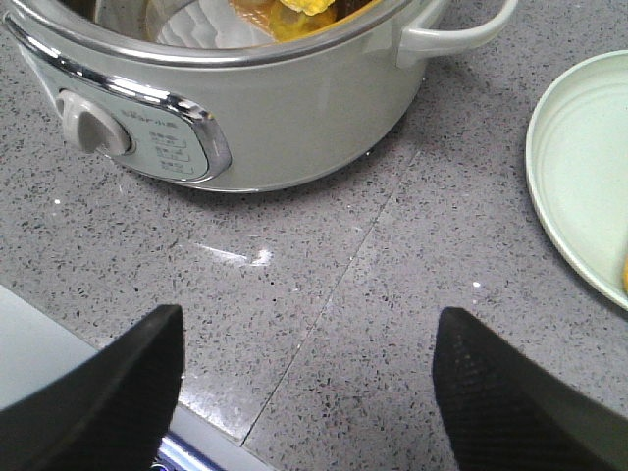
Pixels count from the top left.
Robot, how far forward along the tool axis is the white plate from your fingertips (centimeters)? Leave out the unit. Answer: 23.0
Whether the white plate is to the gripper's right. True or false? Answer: True
